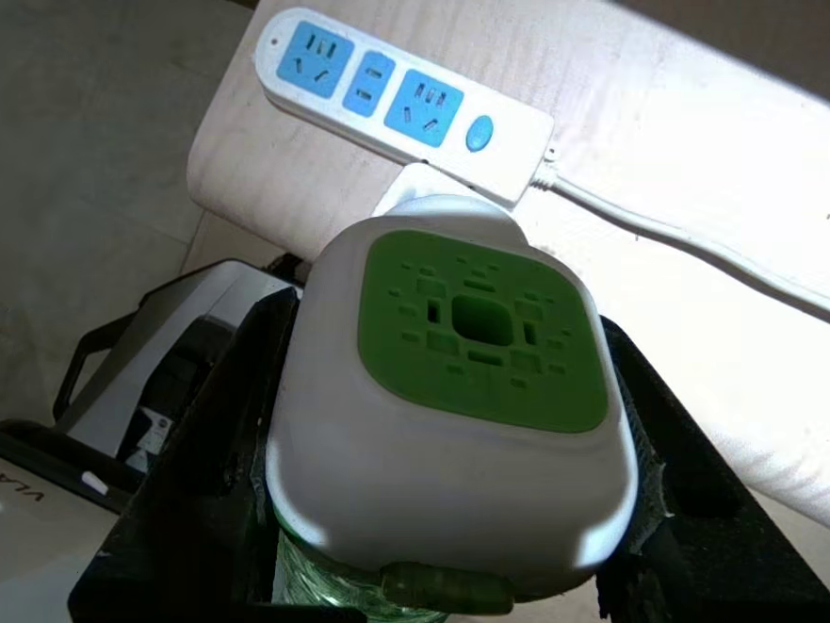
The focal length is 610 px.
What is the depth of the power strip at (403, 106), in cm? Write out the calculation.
Actual size ≈ 16.8 cm
Opposite edges: (258, 43), (538, 166)
Apparent size = √((538 - 258)² + (166 - 43)²) = 306 px
Distance = focal length × actual size / apparent size = 610 × 16.8 / 306 = 33.5 cm
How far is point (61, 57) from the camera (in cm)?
118.9
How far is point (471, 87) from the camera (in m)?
0.323
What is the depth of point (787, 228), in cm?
32.8
